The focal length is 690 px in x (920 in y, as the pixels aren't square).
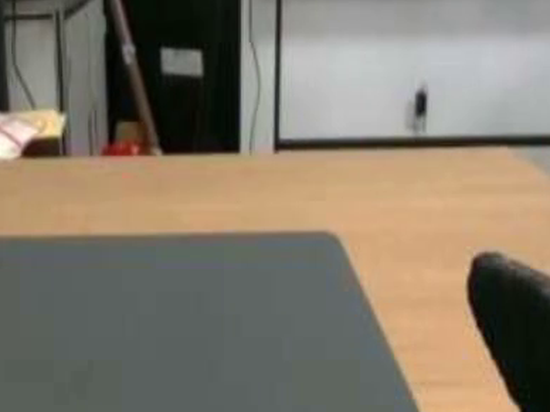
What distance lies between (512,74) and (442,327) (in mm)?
2805

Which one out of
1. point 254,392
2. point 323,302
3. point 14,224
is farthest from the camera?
point 14,224

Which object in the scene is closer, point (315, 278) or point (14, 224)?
point (315, 278)

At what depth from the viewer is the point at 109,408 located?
362mm

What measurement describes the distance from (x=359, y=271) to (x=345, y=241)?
0.05 meters

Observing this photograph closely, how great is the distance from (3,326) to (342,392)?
219 millimetres

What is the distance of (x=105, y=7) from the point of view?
8.985 ft

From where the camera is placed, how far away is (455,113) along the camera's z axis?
3.10 meters

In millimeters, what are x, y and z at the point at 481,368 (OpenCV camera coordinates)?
(112, 70, 419)

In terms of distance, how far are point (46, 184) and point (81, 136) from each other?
5.298 ft

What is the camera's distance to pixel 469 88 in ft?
10.13

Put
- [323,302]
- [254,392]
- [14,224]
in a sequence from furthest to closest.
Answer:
[14,224], [323,302], [254,392]

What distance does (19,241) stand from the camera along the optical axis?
22.26 inches

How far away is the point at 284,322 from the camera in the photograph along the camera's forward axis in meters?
0.46

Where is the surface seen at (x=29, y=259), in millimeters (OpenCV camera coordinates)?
(-197, 33, 530)

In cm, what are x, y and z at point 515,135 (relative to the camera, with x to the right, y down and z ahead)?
(96.3, -21.3, 314.4)

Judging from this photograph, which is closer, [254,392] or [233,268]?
[254,392]

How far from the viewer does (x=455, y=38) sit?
303.6 centimetres

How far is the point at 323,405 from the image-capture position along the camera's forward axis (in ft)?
1.24

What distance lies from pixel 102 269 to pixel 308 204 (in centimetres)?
21.9

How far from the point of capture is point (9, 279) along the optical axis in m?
0.50

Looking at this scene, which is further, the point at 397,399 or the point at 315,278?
the point at 315,278
